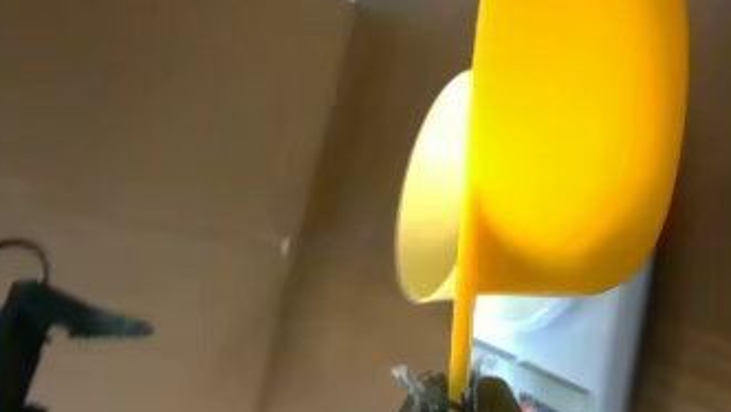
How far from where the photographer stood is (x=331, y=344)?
0.816 m

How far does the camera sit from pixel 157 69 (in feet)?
3.661

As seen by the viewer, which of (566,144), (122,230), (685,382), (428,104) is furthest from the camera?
(122,230)

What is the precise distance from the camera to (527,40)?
109 mm

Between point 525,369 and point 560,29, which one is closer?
point 560,29

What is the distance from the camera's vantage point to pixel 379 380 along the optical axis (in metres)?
0.639

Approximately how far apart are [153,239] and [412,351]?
0.635 m

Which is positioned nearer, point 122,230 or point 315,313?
point 315,313

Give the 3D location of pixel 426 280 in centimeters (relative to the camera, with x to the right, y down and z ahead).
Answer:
(3.3, 3.9, 38.4)

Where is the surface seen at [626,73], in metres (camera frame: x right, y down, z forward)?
(0.042, -0.021, 0.109)

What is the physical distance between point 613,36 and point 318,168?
1.018 m

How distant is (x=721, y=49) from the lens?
0.302 metres

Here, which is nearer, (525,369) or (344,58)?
(525,369)

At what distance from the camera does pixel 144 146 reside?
1.111 metres

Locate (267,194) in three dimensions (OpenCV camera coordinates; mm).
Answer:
(-146, -19, 1141)

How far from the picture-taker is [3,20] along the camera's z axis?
1.080m

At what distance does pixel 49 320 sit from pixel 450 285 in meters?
0.296

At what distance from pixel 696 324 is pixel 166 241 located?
0.934 meters

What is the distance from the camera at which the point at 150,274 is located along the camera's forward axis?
111.2 centimetres

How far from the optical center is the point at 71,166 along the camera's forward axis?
1093 millimetres

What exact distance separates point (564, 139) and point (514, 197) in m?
0.012

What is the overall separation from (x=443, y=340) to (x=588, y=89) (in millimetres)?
437

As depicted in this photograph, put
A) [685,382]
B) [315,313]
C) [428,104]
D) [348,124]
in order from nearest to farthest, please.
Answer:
[685,382], [428,104], [315,313], [348,124]
